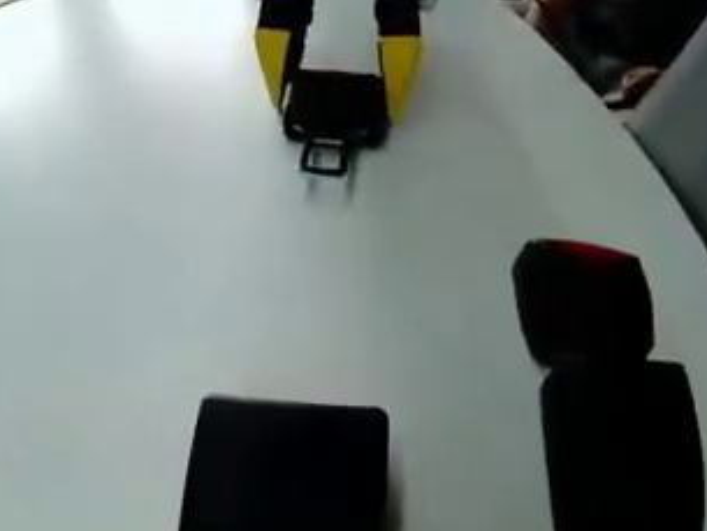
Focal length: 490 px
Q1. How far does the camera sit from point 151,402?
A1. Approximately 5.7 inches.

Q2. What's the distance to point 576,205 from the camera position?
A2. Approximately 9.3 inches.

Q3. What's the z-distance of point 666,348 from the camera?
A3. Approximately 7.1 inches.

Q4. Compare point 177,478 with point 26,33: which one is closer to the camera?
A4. Point 177,478.

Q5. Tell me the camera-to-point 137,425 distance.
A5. Approximately 5.4 inches.

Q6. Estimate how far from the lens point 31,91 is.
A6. Approximately 11.9 inches.

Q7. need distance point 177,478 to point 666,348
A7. Approximately 7.9 inches.

